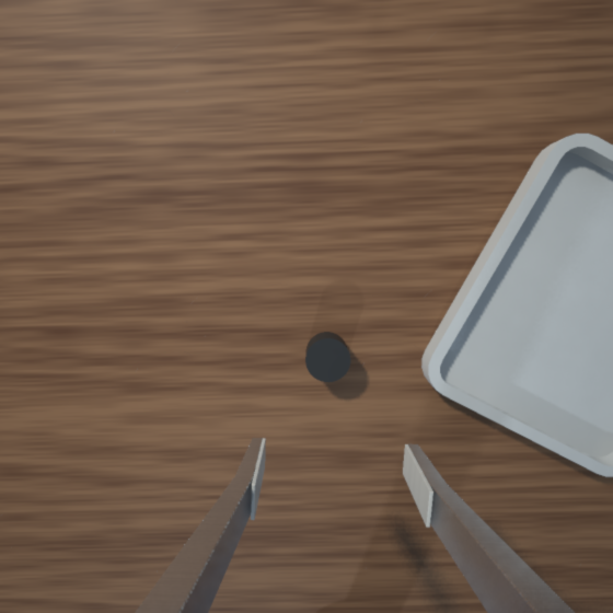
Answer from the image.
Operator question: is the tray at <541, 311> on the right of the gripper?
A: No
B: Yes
B
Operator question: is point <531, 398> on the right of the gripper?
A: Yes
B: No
A
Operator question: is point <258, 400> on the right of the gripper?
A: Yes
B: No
B
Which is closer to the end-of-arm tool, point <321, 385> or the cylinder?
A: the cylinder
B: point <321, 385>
A
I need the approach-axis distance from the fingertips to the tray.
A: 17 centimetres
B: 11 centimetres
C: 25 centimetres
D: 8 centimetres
B
